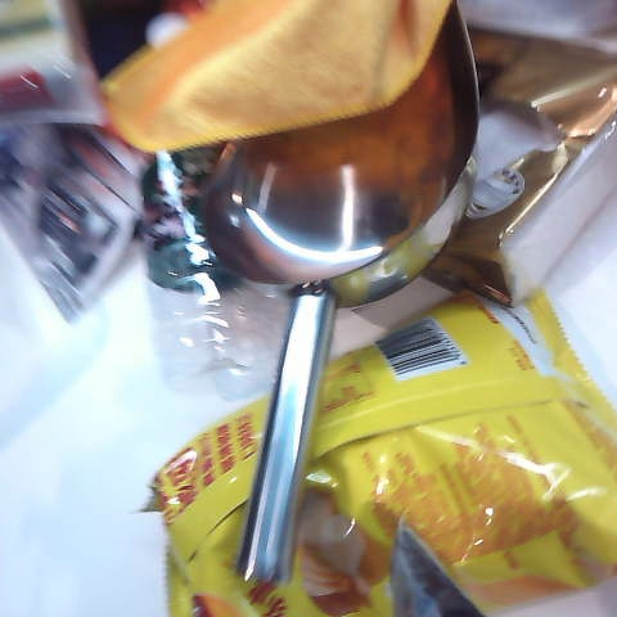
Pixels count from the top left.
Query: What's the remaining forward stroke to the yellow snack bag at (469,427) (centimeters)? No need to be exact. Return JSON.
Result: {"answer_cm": 9}
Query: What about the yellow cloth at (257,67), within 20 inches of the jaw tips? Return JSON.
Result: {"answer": true}
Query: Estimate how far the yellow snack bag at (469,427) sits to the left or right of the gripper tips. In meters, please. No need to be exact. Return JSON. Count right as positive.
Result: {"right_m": 0.08}
